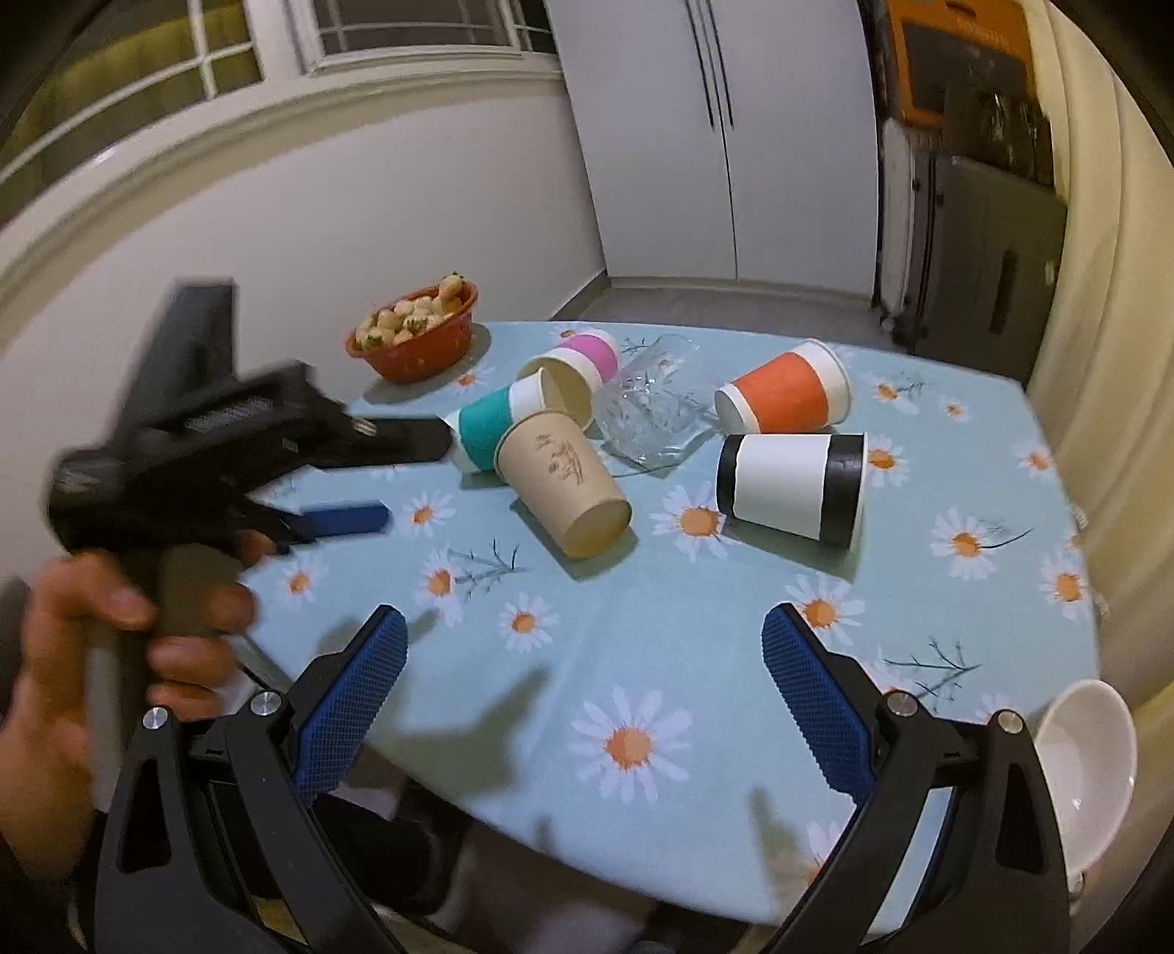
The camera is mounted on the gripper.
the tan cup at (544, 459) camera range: 28.7 cm.
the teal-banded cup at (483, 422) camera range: 34.0 cm.
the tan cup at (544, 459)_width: 5.6 cm.
